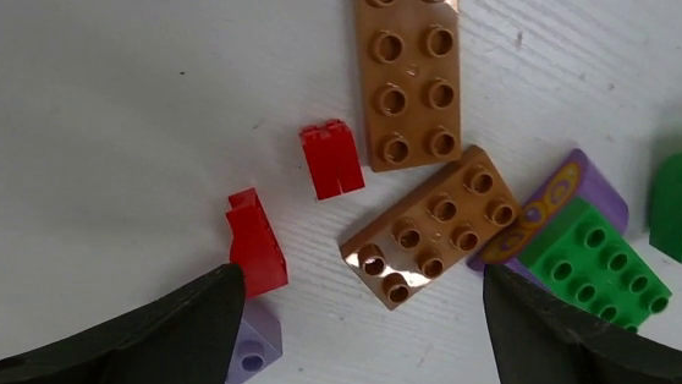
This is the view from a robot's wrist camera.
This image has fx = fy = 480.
Question: Exchanging the purple brick at pixel (559, 203) with the lilac brick at pixel (253, 346), does the purple brick at pixel (559, 203) travel toward the image's right or left side?
Answer: left

Question: If the gripper slid straight sideways into the purple brick at pixel (559, 203), which side of the purple brick at pixel (559, 203), as the camera sees it, would take the hit, left or right?
Answer: left

